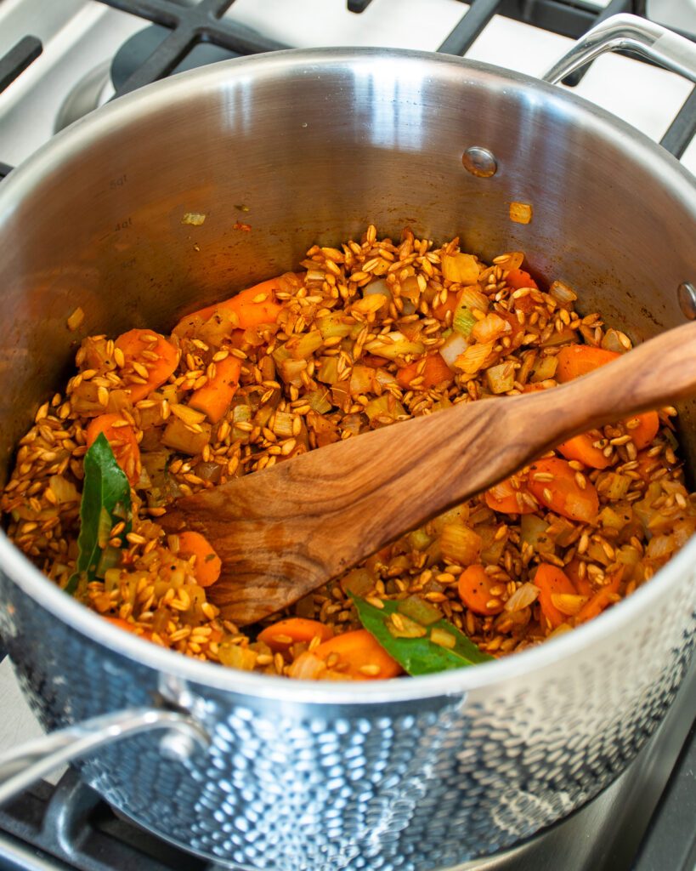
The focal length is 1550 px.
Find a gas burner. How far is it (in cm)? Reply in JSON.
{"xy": [155, 42], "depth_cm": 67.1}
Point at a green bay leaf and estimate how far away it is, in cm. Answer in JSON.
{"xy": [100, 508], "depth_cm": 54.0}
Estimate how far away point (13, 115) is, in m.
0.67
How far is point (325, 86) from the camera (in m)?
0.56
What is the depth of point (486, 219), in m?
0.60
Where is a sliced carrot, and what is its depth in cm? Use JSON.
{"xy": [252, 302], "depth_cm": 61.3}
